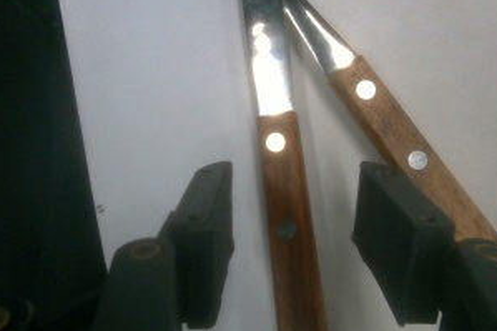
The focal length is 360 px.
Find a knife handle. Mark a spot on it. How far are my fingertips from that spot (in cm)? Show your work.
Where the fingertips would meet: pixel (290, 185), depth ≈ 11.2 cm
Knife handle: pixel (303, 328), depth ≈ 10.9 cm
Forward = object depth - fingertip depth = 10.9 - 11.2 = -0.3 cm
Right of the fingertips ≈ 0.4 cm
Down from the fingertips ≈ 4.3 cm
Total distance = √(forward² + right² + down²) = √((-0.3)² + 0.4² + 4.3²) = 4.3 cm
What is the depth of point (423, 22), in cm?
12.6
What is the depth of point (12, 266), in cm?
13.2
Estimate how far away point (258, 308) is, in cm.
12.0
